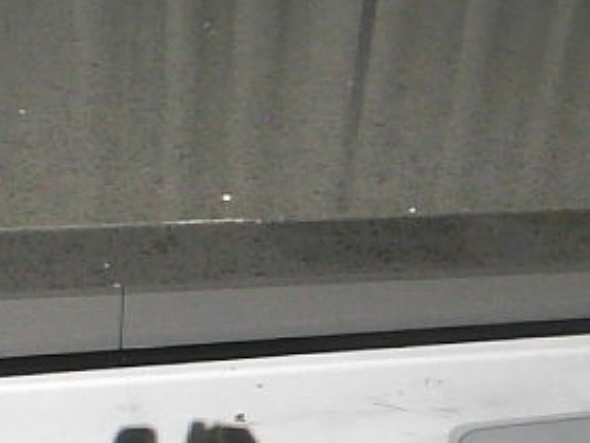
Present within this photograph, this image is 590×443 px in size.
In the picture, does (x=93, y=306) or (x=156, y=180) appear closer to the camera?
(x=93, y=306)

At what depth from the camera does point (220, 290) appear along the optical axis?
0.612 m

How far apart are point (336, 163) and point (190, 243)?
0.457 ft

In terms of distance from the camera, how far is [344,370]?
63.6cm

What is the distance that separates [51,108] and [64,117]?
0.071 ft

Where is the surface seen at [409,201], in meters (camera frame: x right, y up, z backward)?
(0.069, 0.012, -0.636)

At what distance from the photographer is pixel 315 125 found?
747 mm

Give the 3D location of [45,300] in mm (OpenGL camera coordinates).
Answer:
(-143, -45, -579)

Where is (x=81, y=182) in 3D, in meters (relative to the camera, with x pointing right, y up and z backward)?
(-0.129, 0.024, -0.615)

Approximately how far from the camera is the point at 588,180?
69.7 cm

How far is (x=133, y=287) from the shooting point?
59.1cm

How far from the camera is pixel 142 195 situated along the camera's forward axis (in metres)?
0.608

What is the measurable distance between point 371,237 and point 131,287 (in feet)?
0.476

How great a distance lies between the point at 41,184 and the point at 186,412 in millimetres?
161

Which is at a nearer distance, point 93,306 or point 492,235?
point 93,306

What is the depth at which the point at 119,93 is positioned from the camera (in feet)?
2.534

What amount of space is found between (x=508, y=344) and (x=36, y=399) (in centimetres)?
30.5

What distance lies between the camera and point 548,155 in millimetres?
731

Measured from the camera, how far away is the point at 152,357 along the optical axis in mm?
627

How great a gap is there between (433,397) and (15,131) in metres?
0.320
